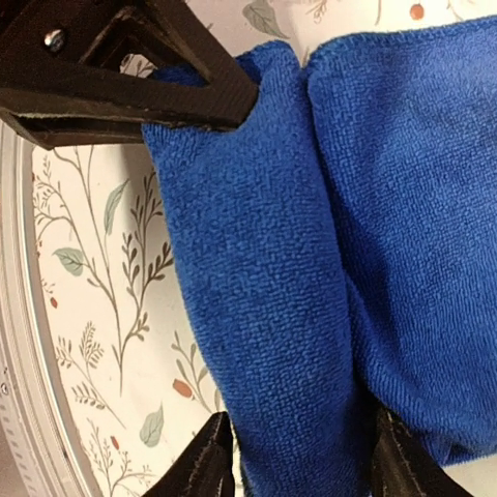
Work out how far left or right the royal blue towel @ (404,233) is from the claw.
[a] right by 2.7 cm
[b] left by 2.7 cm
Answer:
[a] right by 2.7 cm
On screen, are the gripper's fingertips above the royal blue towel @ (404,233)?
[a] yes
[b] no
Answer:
[b] no
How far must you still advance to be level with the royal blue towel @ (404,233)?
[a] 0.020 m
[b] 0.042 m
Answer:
[a] 0.020 m
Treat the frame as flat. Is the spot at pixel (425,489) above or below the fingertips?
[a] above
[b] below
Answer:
[b] below
